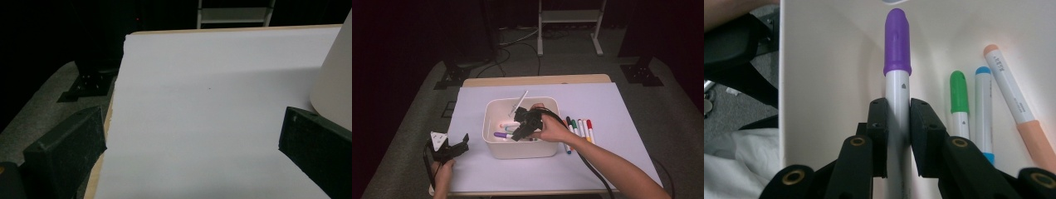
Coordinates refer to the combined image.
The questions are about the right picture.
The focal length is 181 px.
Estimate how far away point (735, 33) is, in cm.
25.9
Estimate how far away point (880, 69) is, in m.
0.208
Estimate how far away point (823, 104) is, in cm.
10.3
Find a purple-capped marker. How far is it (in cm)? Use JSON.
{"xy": [897, 54], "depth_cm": 10.4}
